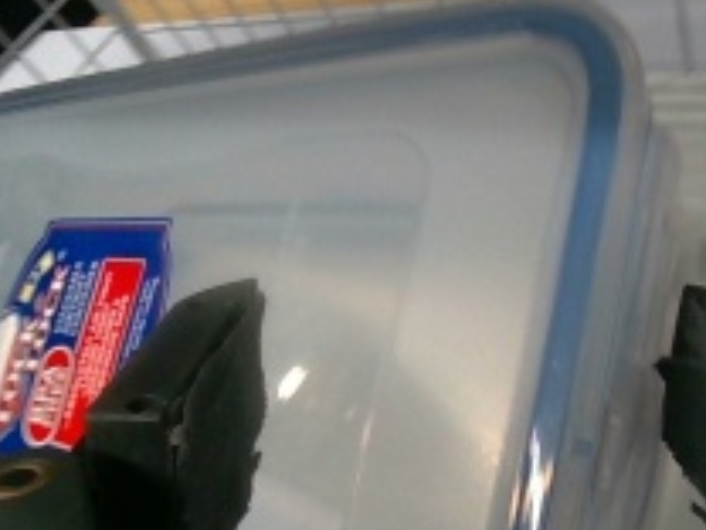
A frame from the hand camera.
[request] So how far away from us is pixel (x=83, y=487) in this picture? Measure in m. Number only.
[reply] 0.066
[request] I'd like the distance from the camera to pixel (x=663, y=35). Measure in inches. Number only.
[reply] 9.2
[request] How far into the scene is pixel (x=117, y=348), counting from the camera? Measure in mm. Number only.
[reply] 166
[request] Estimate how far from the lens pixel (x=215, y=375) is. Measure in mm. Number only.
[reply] 79
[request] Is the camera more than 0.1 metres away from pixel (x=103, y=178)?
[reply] yep
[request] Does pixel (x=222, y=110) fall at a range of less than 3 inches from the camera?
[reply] nope
